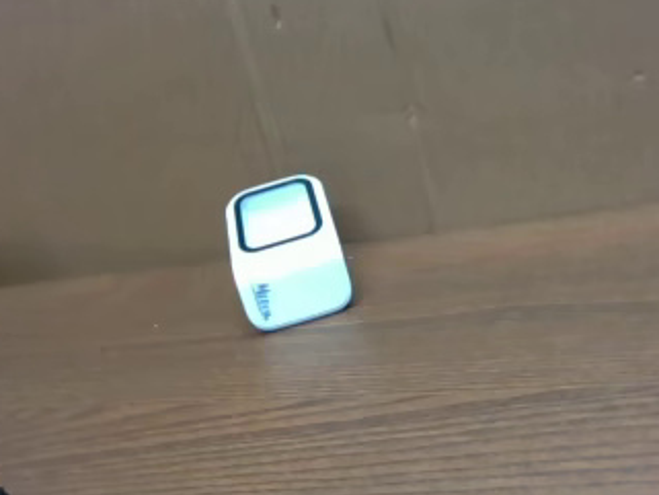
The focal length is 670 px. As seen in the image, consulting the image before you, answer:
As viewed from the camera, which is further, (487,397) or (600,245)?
(600,245)

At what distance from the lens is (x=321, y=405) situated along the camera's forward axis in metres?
0.441

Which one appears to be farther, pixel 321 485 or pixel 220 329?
pixel 220 329

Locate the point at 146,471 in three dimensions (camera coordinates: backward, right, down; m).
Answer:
(-0.427, -0.117, 0.144)

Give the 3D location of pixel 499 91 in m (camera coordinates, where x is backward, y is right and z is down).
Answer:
(-0.576, 0.148, -0.135)

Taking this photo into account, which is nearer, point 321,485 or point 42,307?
point 321,485

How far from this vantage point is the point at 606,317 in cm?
44.2

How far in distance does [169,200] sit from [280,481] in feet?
1.413

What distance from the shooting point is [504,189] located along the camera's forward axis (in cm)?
61.5

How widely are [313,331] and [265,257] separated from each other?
70mm

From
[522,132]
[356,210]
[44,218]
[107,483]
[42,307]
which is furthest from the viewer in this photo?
[44,218]

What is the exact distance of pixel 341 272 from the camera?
53.7 cm

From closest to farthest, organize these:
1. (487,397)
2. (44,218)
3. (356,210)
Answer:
(487,397)
(356,210)
(44,218)

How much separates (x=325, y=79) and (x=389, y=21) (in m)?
0.079

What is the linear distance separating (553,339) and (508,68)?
0.821 feet

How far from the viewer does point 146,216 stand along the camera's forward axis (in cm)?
76.3

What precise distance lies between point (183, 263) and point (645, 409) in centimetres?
54.6

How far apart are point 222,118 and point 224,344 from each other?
23.9 cm

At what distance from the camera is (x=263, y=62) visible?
632 millimetres

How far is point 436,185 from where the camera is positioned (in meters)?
0.634

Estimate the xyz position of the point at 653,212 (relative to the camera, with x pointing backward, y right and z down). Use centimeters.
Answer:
(-56.5, 28.1, -3.0)

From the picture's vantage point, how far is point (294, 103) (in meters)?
0.642

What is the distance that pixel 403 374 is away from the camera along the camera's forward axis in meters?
0.447
